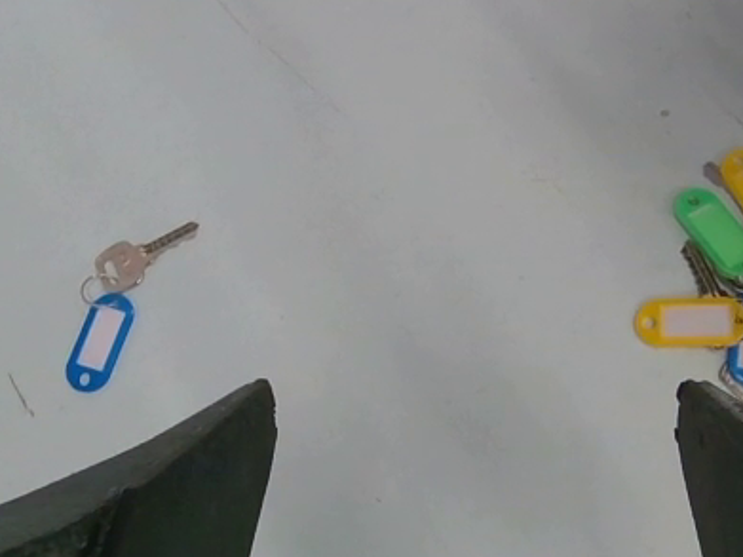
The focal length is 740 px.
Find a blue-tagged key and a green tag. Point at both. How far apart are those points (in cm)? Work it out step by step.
Blue-tagged key: at (109, 316), depth ≈ 35.2 cm
Green tag: at (700, 211), depth ≈ 34.3 cm
Gap in the image plane ≈ 28.3 cm
Depth gap = 35.2 − 34.3 = 0.9 cm
Distance = √(gap in the image plane² + depth gap²) = √(28.3² + 0.9²) = 28.3 cm
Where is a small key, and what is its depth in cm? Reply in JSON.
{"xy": [122, 263], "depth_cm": 36.0}
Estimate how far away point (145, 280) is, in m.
0.357
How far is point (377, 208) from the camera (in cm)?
35.9
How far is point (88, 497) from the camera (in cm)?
8.8
